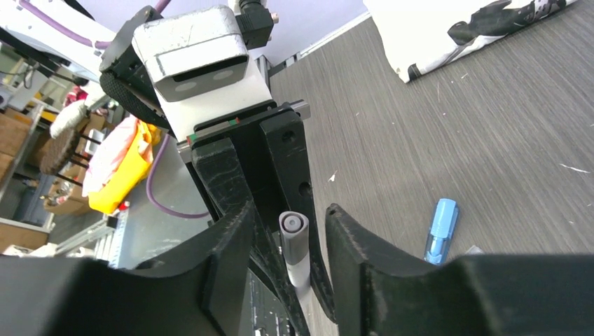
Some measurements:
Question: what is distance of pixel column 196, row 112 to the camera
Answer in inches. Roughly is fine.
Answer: It's roughly 6 inches from the lens.

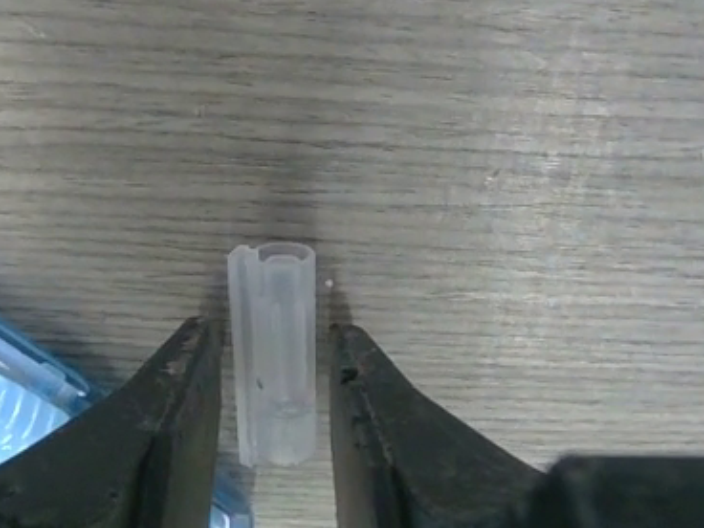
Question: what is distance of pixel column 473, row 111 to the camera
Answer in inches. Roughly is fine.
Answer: It's roughly 5 inches from the lens.

